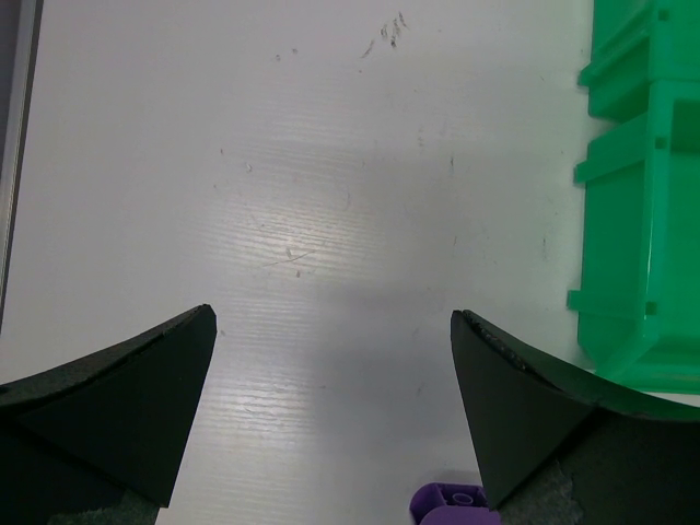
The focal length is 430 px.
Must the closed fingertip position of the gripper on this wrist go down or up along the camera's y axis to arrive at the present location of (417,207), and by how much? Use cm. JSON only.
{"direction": "up", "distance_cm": 5.9}

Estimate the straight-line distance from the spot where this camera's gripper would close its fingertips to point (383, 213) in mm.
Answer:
164

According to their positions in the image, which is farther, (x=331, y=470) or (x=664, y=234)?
(x=331, y=470)

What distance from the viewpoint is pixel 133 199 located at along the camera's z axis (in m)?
0.297

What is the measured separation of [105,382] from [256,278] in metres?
0.215

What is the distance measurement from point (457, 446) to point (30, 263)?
324mm

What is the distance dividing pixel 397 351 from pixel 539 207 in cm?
14.4

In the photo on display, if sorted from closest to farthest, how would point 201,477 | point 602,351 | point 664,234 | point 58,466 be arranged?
point 58,466
point 664,234
point 602,351
point 201,477

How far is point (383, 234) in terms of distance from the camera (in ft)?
0.987

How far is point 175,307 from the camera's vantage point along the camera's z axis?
0.296 meters

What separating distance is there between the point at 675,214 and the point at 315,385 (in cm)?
28.5

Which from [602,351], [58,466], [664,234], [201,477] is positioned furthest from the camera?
[201,477]

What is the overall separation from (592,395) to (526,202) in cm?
25.3

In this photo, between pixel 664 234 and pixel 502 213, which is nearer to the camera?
pixel 664 234

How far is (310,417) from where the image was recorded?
0.970 feet

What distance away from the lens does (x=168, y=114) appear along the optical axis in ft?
0.983

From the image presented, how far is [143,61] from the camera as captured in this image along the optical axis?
301 millimetres

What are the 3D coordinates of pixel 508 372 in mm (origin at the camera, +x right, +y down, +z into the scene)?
(37, 25, 98)

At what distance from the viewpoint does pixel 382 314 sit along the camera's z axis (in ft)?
0.981

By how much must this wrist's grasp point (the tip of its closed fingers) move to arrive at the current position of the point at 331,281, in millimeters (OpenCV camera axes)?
(-6, -6, 150)

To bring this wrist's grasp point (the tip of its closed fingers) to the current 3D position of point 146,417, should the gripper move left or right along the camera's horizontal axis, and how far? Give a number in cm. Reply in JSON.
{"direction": "left", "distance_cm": 4.2}

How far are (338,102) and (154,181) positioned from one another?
0.141 meters

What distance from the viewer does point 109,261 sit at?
29.6 centimetres

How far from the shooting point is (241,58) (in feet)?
0.991

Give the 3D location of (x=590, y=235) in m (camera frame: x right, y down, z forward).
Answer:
(0.168, -0.021, 0.296)

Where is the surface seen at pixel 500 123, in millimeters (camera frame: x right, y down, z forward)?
(109, -102, 305)
